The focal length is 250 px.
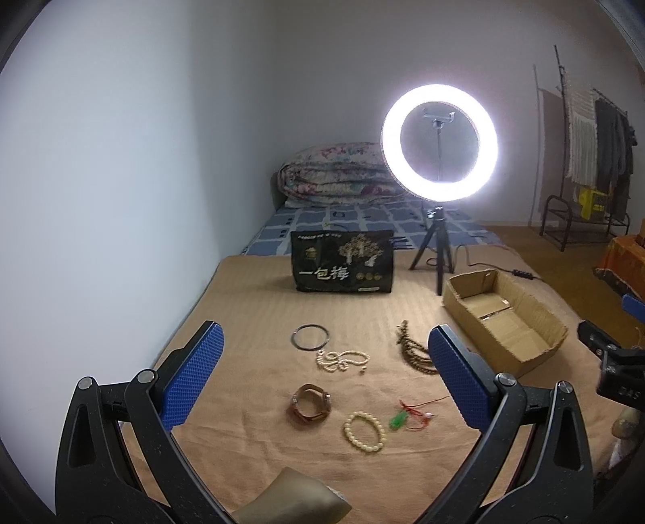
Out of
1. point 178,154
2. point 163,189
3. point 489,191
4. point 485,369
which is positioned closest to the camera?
point 485,369

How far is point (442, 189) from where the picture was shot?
1.633 feet

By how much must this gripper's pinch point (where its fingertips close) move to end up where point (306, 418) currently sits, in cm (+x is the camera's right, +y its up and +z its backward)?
(-2.4, -19.5, -16.3)

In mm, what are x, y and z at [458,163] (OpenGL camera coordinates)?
(297, 201, -464)

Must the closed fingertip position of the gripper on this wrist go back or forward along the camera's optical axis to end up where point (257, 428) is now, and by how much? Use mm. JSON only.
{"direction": "forward", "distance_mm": 153}

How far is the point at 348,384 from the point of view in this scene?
35.2 centimetres

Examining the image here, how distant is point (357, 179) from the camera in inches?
49.51

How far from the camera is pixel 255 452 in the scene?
0.809 ft

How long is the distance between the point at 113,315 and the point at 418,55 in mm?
2049

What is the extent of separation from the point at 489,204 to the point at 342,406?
6.767 ft

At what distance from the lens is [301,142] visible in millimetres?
1579

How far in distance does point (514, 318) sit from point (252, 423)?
0.542m

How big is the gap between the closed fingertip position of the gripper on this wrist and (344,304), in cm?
42.2

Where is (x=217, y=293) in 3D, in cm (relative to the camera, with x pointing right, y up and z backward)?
(-27.5, -10.0, -59.8)

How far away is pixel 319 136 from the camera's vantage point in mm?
1555

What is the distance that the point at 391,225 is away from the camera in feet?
3.319

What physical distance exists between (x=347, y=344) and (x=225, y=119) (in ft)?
2.584

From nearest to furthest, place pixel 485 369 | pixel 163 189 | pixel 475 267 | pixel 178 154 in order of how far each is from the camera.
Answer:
pixel 485 369 → pixel 163 189 → pixel 178 154 → pixel 475 267

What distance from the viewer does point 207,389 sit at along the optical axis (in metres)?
0.339

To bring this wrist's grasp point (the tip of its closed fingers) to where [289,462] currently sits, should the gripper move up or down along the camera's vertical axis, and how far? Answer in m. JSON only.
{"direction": "down", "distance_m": 0.236}

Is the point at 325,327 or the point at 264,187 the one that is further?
the point at 264,187

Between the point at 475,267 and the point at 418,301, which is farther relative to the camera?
the point at 475,267

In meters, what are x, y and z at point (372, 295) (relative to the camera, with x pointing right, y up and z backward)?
(0.113, -0.094, -0.564)

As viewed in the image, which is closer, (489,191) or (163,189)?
(163,189)

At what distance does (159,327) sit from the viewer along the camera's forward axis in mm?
425

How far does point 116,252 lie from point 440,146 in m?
0.672

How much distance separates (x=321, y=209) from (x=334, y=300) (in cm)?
77.6
